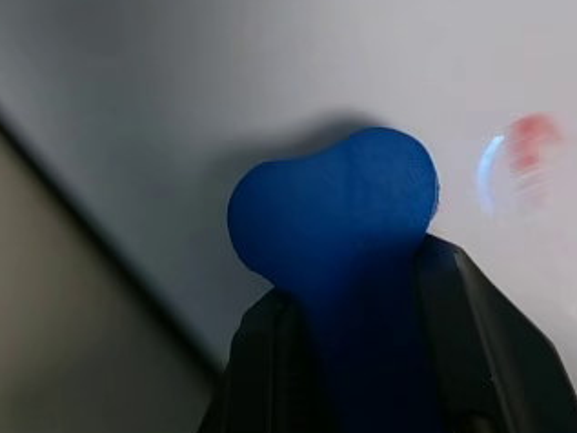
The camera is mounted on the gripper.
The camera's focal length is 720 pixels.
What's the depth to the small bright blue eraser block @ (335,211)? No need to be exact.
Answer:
5 inches, roughly.
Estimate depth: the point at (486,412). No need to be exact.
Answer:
Around 3 inches.
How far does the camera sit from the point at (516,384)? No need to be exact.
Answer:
Estimated at 3 inches.
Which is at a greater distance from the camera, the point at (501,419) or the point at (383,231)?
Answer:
The point at (383,231) is deeper.
